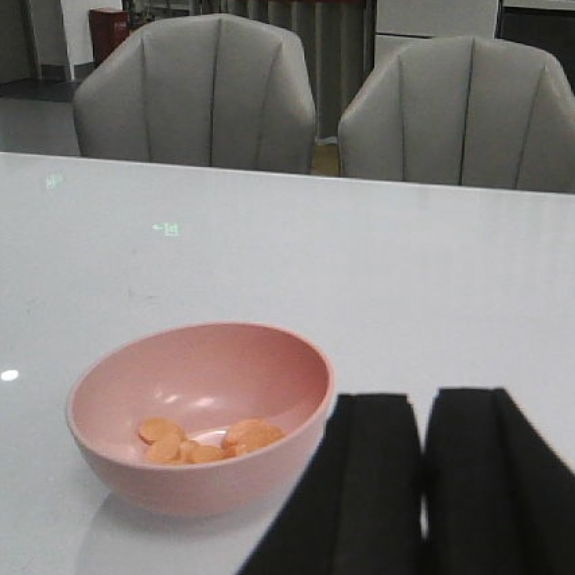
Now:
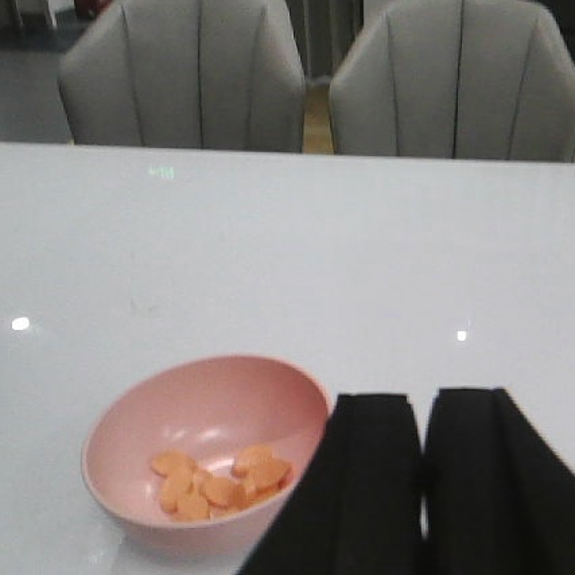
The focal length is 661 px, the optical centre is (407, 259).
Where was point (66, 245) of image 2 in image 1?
[67, 237]
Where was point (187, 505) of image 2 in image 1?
[174, 462]
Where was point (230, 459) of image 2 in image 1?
[222, 430]
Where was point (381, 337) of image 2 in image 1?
[384, 331]
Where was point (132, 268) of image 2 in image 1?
[132, 259]
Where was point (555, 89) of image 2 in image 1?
[561, 131]
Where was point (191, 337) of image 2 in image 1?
[188, 322]
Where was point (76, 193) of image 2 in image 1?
[81, 193]
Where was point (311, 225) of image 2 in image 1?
[316, 232]
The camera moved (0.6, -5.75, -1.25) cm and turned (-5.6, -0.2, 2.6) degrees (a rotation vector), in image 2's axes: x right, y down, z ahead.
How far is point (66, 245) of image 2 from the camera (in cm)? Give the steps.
In image 1: (67, 237)
Lens distortion: small
Without the rotation = (67, 237) rotated by (5.6, 0.2, -2.6) degrees = (65, 188)
Parallax in y = 188 − 245 = -57 px
Pixels from centre = 188 − 259 = -71 px
Depth = (focal length × move down − pixels from centre × move ahead) ÷ parallax = (661 × (-5.75) − (-71) × (-1.25)) ÷ (-57) = (-3800.75 − 88.75) ÷ (-57) = -3889.5 ÷ (-57) = 68.2 cm
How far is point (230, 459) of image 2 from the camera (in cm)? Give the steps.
In image 1: (222, 430)
Lens distortion: small
Without the rotation = (222, 430) rotated by (5.6, 0.2, -2.6) degrees = (235, 370)
Parallax in y = 370 − 459 = -89 px
Pixels from centre = 370 − 259 = 111 px
Depth = (focal length × move down − pixels from centre × move ahead) ÷ parallax = (661 × (-5.75) − 111 × (-1.25)) ÷ (-89) = (-3800.75 − (-138.75)) ÷ (-89) = -3662 ÷ (-89) = 41.1 cm
